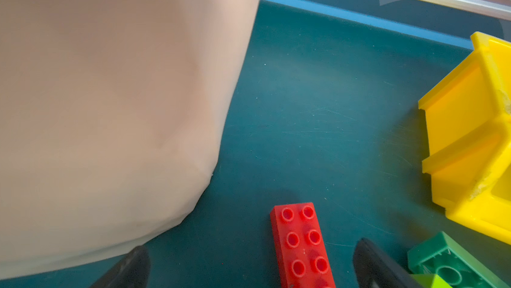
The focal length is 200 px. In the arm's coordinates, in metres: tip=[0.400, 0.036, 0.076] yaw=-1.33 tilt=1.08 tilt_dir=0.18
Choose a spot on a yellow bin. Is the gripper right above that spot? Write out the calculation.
Yellow bin: pixel (482, 107)
Where the gripper would land: (236, 259)
Error right in the picture ≈ 0.200 m
Error up in the picture ≈ 0.098 m
Picture right, in the arm's axes = (cos(yaw), sin(yaw)) = (cos(-1.33), sin(-1.33)) = (0.238, -0.971)
Picture up, in the arm's axes = (-sin(yaw), cos(yaw)) = (0.971, 0.238)
Move = error right · picture right + error up · picture up = 0.200 · (0.238, -0.971) + 0.098 · (0.971, 0.238) = (0.143, -0.171) m
Goal = tip + move = (0.400, 0.036) + (0.143, -0.171) = (0.543, -0.135) m
Distance to move = √(0.143² + (-0.171)²) = 0.223 m
Lined up (within 0.02 m)? 0.223 ≥ 0.02, so no
